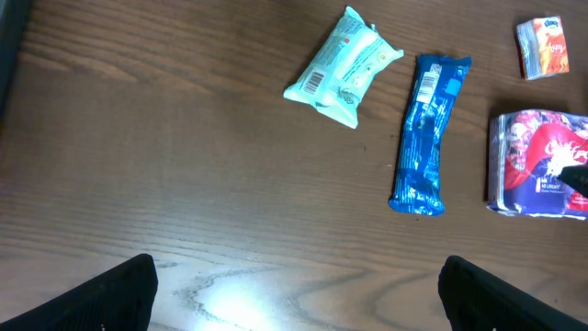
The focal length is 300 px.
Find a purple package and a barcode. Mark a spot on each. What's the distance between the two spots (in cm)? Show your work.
Purple package: at (537, 137), depth ≈ 33.9 cm
Barcode: at (313, 83), depth ≈ 31.0 cm
Difference in the image plane ≈ 26.5 cm
Depth difference = 33.9 − 31.0 = 2.9 cm
Straight-line distance = √(difference in the image plane² + depth difference²) = √(26.5² + 2.9²) = 26.7 cm
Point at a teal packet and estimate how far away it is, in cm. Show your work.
Location: (356, 54)
Edge pixels: (319, 110), (377, 32)
Size in the image = √((377 − 319)² + (110 − 32)²) = 97 px
True size ≈ 10.5 cm
Depth = focal length × true size ÷ size in the image = 300 × 10.5 ÷ 97 = 32.5 cm
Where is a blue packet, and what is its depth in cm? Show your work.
Location: (442, 70)
Edge pixels: (415, 212), (444, 56)
Size in the image = √((444 − 415)² + (212 − 56)²) = 159 px
True size ≈ 18.8 cm
Depth = focal length × true size ÷ size in the image = 300 × 18.8 ÷ 159 = 35.5 cm
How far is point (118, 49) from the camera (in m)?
0.299
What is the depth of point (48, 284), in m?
0.285
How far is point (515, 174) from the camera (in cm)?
34.6
